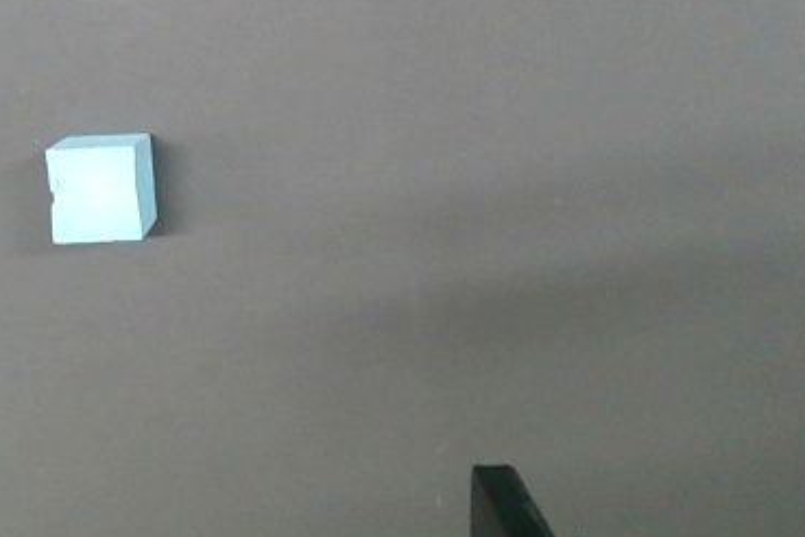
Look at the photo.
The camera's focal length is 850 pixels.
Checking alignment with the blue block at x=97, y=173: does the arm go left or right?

I'd say left.

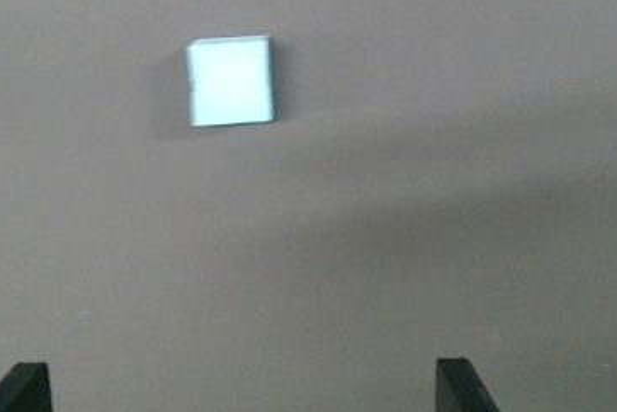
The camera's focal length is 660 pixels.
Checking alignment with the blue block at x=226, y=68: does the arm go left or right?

I'd say left.

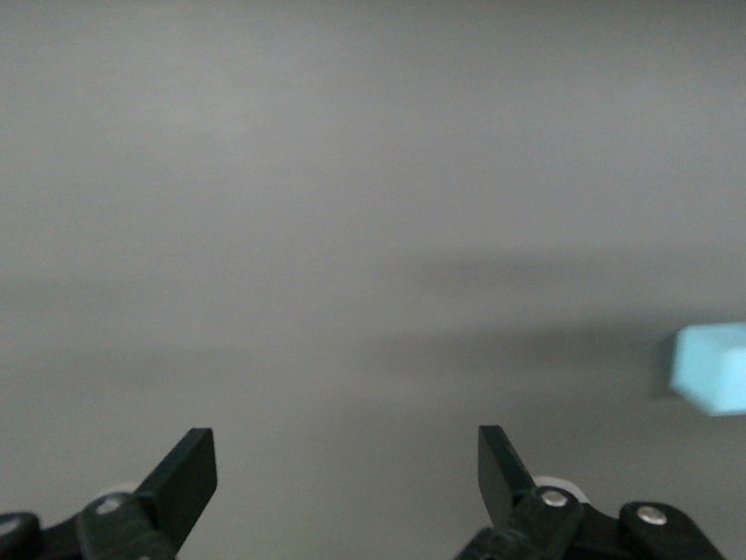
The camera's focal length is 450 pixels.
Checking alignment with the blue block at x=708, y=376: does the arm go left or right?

I'd say right.

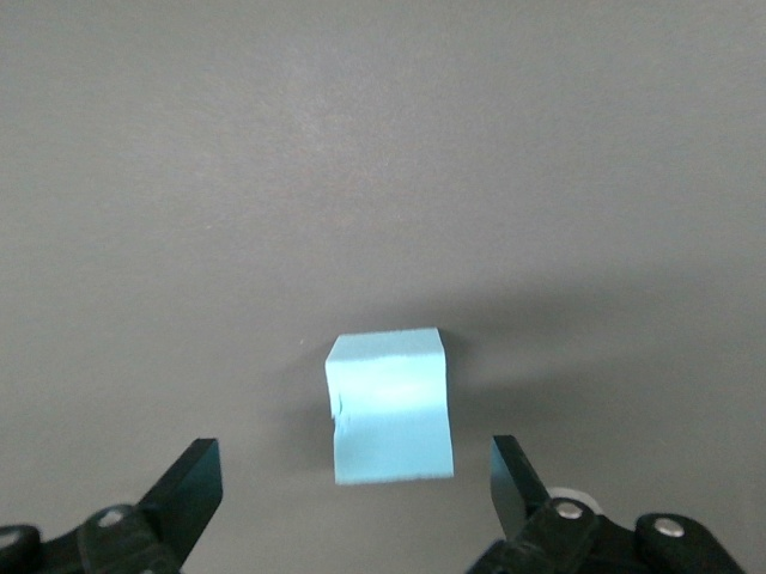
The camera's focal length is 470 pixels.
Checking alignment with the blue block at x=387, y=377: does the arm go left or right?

I'd say right.

